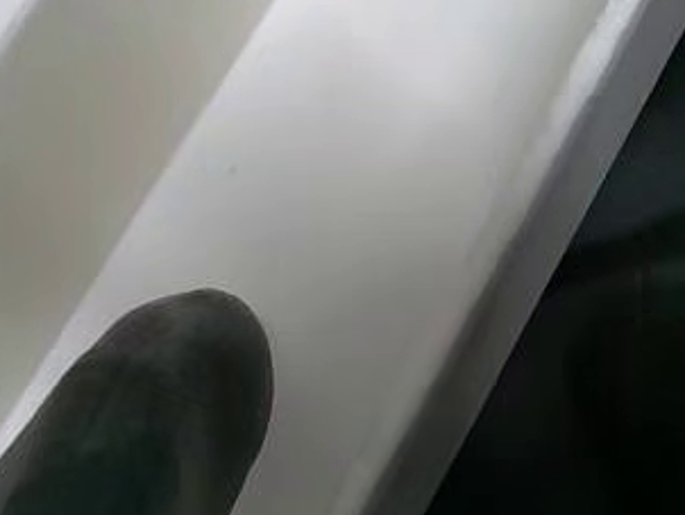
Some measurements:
Which one is farther, camera-wise: the point at column 305, row 150 or the point at column 48, row 414?
the point at column 305, row 150
I need to know which is nearer the camera, the point at column 82, row 318 or the point at column 407, row 393.
the point at column 407, row 393
I'm trying to figure out if the point at column 103, row 475 or the point at column 343, row 7 is closer to the camera. Which?
the point at column 103, row 475
Need depth of the point at column 182, row 146 from the camera. Round it.
6 inches
